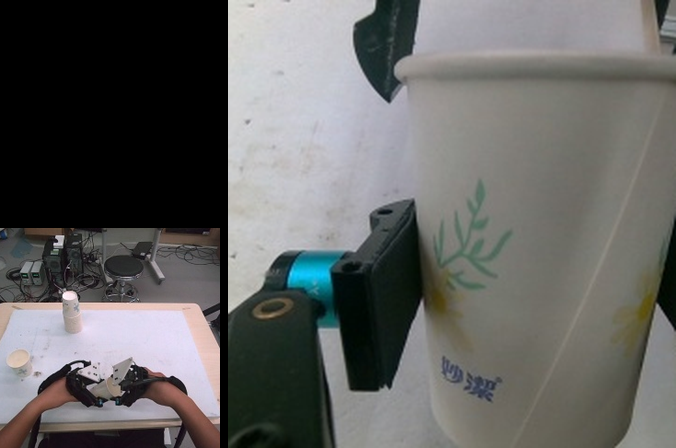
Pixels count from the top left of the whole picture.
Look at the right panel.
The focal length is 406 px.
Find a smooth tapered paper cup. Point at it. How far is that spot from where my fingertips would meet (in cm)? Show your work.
Where the fingertips would meet: at (538, 246), depth ~ 11.2 cm
Smooth tapered paper cup: at (544, 262), depth ~ 6.5 cm
Ahead = object depth - fingertip depth = 6.5 - 11.2 = -4.7 cm
Right of the fingertips ~ -0.3 cm
Down from the fingertips ~ 0.0 cm
Distance = sqrt(ahead**2 + right**2 + down**2) = sqrt((-4.7)**2 + (-0.3)**2 + 0.0**2) = 4.7 cm
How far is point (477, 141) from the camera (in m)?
0.062
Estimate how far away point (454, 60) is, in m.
0.058
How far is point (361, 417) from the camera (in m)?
0.142
